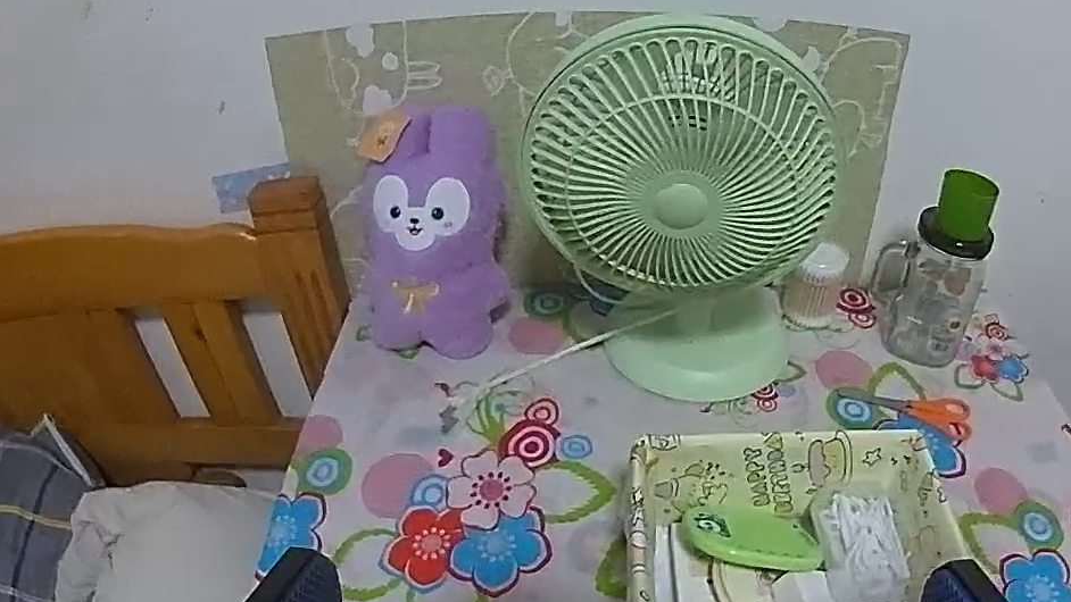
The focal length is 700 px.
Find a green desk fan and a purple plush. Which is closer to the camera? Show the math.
Green desk fan: pixel (683, 142), depth ~ 41.0 cm
Purple plush: pixel (437, 285), depth ~ 60.6 cm
Depths: 41.0 < 60.6
Closer to the camera: green desk fan
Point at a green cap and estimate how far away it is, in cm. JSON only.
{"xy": [968, 198], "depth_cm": 54.3}
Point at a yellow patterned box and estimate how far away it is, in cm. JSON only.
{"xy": [760, 470], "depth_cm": 45.8}
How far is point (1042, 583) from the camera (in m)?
0.457
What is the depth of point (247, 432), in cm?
80.9
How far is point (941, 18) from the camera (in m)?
0.569
